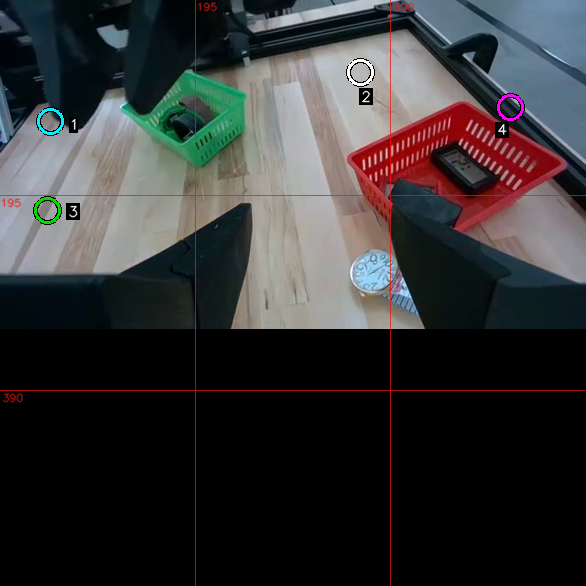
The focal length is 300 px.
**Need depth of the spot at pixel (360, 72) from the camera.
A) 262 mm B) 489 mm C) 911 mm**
B

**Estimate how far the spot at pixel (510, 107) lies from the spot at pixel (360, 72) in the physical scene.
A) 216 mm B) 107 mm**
A

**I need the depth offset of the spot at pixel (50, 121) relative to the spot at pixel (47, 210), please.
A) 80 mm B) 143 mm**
B

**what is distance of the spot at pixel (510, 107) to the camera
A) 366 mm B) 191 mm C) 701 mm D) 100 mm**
A

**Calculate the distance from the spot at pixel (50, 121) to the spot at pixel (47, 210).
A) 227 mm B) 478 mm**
A

